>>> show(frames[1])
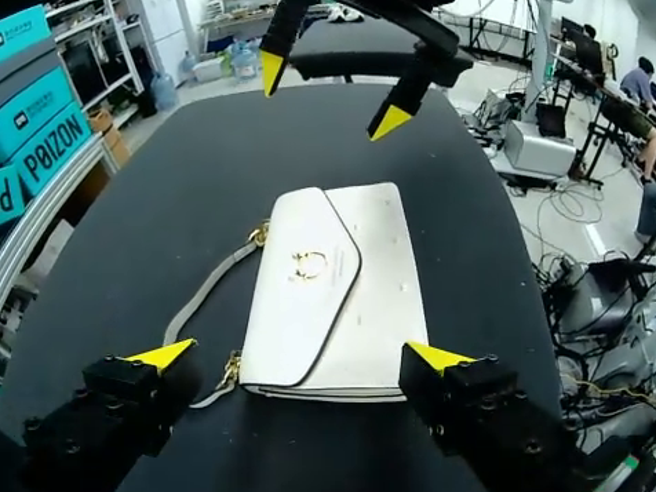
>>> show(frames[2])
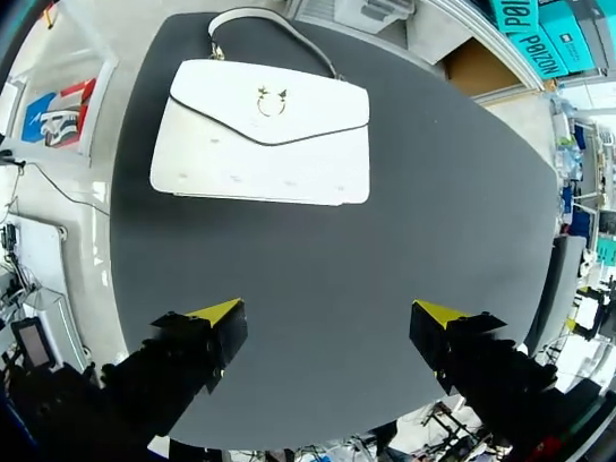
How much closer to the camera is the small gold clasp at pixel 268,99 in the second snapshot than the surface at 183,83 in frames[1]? 333.3 centimetres.
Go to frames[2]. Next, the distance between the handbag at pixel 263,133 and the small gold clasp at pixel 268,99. ~3.3 centimetres.
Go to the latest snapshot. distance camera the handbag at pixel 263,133 ~18.6 centimetres.
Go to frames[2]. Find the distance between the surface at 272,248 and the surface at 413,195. ~20.2 centimetres.
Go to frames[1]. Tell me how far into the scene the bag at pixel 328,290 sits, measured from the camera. ~21.3 centimetres.
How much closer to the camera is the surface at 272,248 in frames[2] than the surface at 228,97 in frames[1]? 38.9 centimetres.
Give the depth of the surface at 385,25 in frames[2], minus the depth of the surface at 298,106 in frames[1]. 20.7 centimetres.
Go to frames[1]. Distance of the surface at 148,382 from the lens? ~6.3 centimetres.
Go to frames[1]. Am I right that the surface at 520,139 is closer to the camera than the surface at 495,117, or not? Yes.
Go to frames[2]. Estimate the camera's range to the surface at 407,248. ~31.5 centimetres.
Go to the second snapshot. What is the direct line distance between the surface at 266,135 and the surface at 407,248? ~24.0 centimetres.
